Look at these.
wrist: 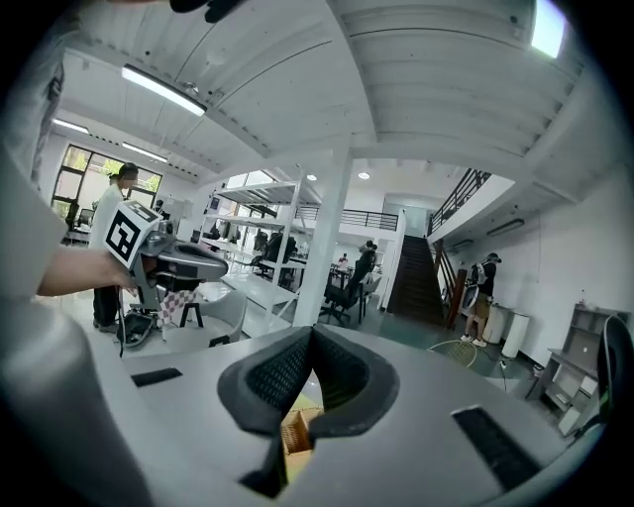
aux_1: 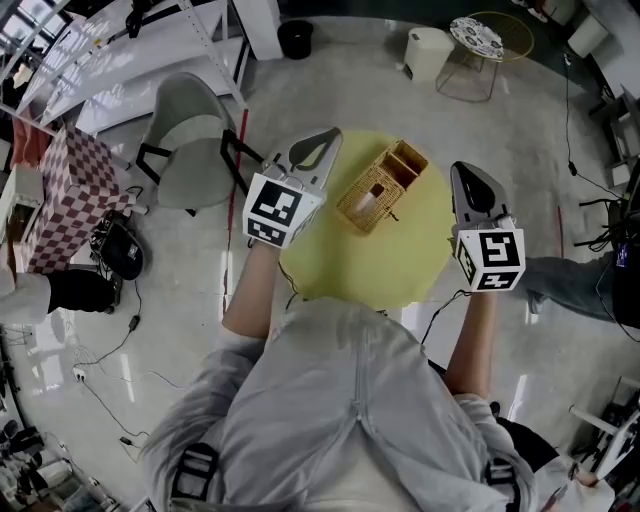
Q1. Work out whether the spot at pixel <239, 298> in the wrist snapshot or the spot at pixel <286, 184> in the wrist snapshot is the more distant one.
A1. the spot at pixel <286, 184> in the wrist snapshot

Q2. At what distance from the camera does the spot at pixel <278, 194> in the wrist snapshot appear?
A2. 1.87 meters

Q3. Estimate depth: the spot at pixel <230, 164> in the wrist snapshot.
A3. 3.18 meters

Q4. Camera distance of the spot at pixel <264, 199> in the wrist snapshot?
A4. 2.24 meters

